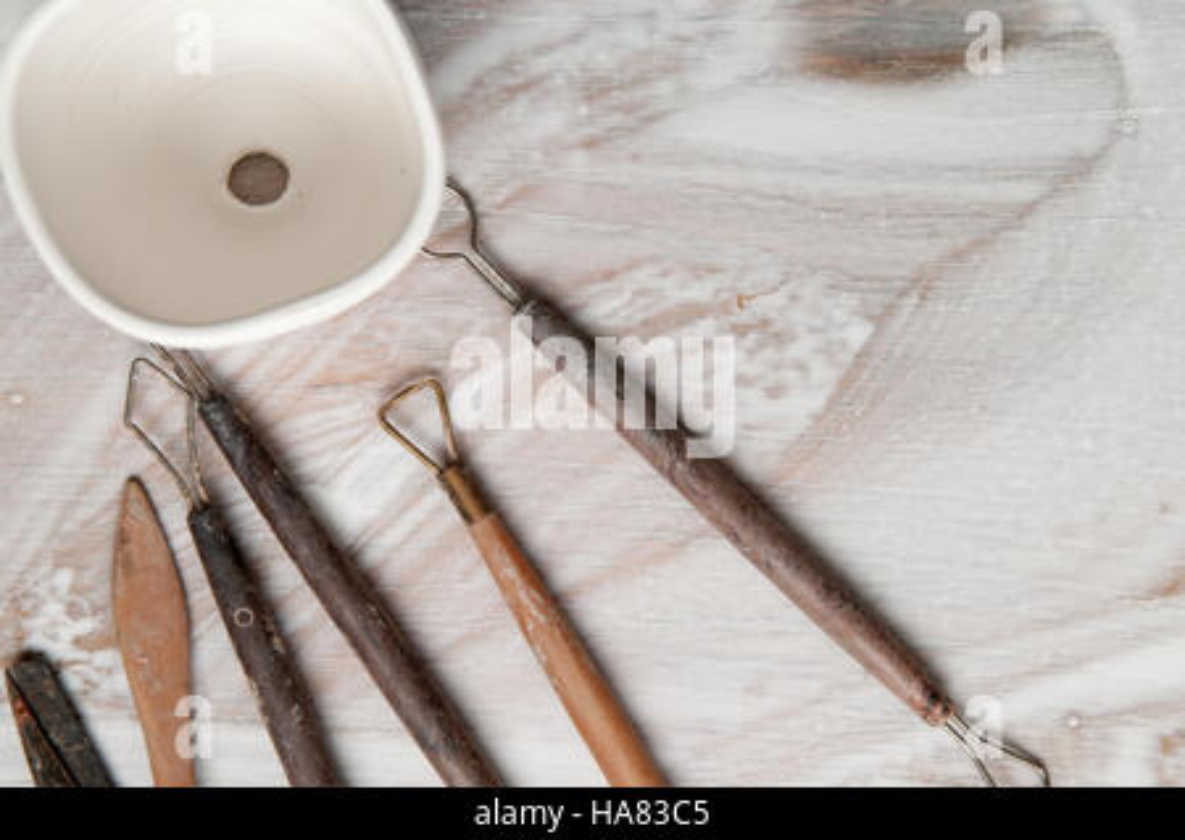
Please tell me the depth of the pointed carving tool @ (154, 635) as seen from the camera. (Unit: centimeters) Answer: From the viewpoint of this photo, the pointed carving tool @ (154, 635) is 45.4 centimeters away.
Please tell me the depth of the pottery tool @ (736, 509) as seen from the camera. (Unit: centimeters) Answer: From the viewpoint of this photo, the pottery tool @ (736, 509) is 44.3 centimeters away.
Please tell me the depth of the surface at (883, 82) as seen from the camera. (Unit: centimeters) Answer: From the viewpoint of this photo, the surface at (883, 82) is 44.9 centimeters away.
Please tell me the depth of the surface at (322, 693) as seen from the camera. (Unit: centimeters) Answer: From the viewpoint of this photo, the surface at (322, 693) is 46.0 centimeters away.
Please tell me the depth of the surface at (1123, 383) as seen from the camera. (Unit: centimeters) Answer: From the viewpoint of this photo, the surface at (1123, 383) is 45.3 centimeters away.
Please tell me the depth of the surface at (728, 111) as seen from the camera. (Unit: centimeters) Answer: From the viewpoint of this photo, the surface at (728, 111) is 45.1 centimeters away.
